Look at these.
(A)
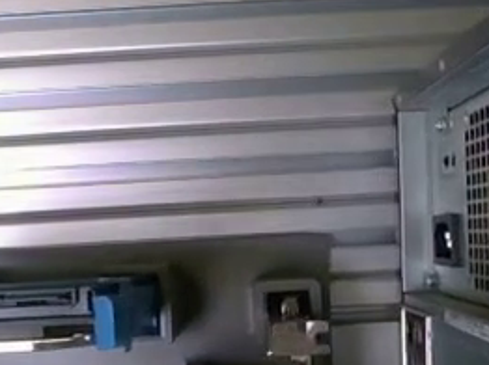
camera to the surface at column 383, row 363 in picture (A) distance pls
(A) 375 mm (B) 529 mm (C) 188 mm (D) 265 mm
A

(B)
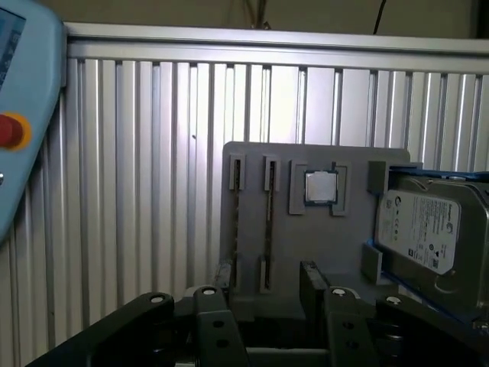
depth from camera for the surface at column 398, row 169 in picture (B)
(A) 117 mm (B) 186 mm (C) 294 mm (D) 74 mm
C

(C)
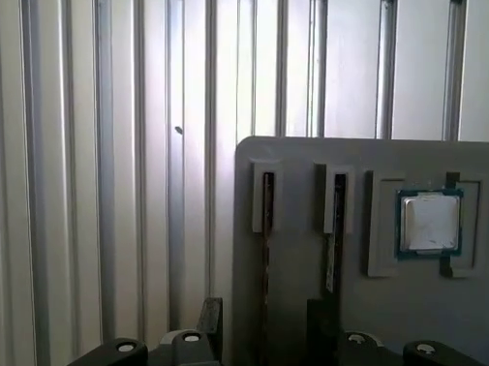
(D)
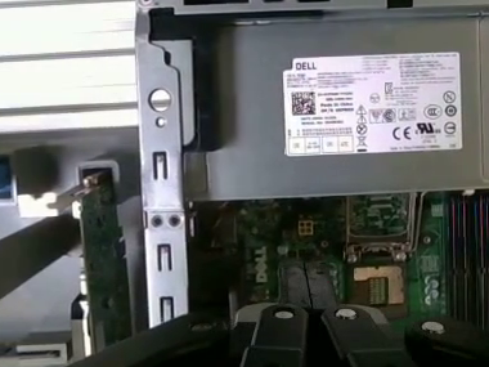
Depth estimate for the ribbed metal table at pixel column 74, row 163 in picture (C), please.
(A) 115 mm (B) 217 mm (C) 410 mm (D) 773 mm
B

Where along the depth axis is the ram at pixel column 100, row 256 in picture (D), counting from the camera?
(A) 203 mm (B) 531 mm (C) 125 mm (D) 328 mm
D

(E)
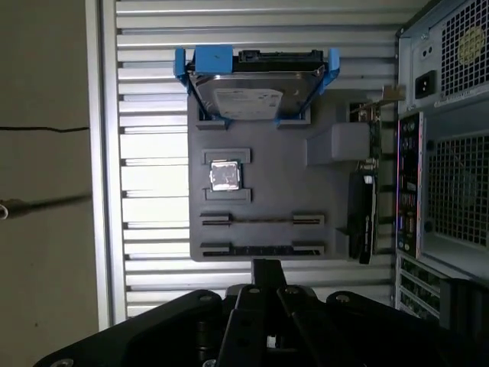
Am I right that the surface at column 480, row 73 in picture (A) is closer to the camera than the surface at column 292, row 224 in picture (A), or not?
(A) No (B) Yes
B

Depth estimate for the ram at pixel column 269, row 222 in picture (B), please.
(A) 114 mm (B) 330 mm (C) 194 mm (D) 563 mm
B

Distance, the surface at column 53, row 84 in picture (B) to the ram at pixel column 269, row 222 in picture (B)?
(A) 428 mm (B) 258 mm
B

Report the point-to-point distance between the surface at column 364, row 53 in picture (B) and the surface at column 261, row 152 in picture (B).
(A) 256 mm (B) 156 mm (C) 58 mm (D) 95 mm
B

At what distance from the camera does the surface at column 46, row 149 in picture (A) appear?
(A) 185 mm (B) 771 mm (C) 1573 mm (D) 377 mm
D

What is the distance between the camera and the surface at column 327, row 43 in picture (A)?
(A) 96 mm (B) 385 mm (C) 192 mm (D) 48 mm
B

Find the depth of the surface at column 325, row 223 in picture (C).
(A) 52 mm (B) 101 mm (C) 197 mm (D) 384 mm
C

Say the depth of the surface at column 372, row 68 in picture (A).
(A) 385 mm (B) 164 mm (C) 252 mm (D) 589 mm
A

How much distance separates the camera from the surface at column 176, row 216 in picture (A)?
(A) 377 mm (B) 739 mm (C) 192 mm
A

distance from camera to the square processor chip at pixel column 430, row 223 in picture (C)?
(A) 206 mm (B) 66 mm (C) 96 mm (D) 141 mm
A

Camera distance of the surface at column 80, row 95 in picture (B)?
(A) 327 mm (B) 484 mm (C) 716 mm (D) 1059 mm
A

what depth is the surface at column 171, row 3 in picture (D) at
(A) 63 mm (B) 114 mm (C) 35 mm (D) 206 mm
D

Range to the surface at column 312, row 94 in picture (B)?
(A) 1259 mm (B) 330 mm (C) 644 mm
B

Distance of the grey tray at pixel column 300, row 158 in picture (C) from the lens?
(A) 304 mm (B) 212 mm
B

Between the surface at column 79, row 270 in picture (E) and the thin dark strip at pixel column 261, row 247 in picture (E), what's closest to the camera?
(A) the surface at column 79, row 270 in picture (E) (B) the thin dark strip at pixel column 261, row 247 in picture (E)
B

